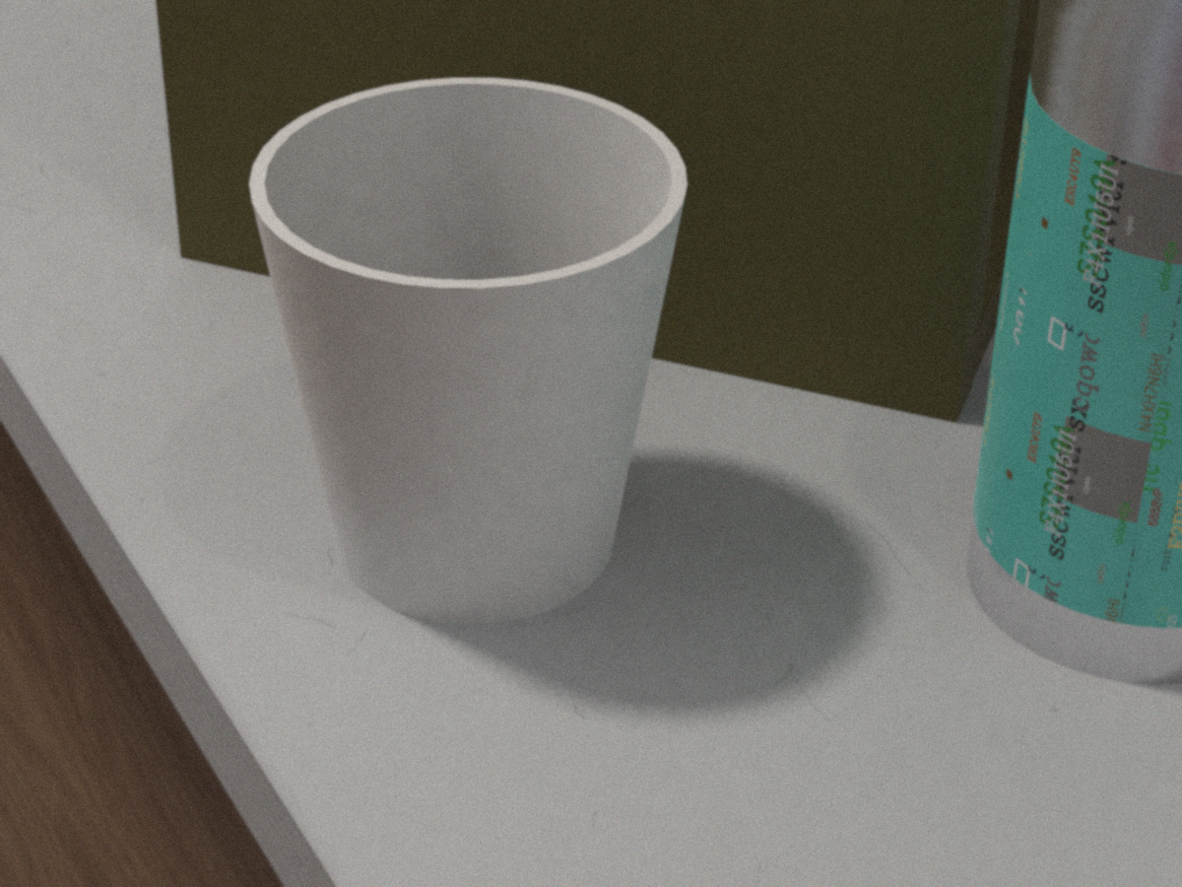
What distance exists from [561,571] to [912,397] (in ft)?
0.371

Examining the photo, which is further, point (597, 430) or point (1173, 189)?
point (597, 430)

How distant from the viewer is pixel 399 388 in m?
0.461

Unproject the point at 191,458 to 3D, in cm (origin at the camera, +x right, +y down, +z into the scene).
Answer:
(-9.3, 0.4, 55.3)

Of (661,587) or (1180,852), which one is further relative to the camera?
(661,587)

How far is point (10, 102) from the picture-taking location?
2.292ft

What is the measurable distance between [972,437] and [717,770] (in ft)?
0.437

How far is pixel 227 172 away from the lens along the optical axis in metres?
0.606

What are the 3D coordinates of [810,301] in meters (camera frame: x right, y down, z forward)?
(0.052, -0.034, 0.565)

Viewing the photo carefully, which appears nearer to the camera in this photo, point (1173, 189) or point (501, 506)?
point (1173, 189)

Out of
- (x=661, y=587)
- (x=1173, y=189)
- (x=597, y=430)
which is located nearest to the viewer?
(x=1173, y=189)

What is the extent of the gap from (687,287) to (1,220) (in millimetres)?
195

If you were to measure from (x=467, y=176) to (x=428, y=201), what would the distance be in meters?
0.010

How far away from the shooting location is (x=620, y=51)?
0.547 meters

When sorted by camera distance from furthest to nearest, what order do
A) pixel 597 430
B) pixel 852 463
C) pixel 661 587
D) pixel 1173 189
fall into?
1. pixel 852 463
2. pixel 661 587
3. pixel 597 430
4. pixel 1173 189

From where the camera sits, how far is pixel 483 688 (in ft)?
1.600

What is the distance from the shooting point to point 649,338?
0.483 meters

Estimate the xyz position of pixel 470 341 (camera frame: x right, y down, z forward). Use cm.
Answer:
(-2.3, -1.9, 45.1)

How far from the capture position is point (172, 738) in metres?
1.596

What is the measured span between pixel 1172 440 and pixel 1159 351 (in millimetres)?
20

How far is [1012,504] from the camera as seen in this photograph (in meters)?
0.489

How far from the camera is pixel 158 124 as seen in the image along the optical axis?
68.9 cm

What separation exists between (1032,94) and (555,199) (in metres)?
0.114
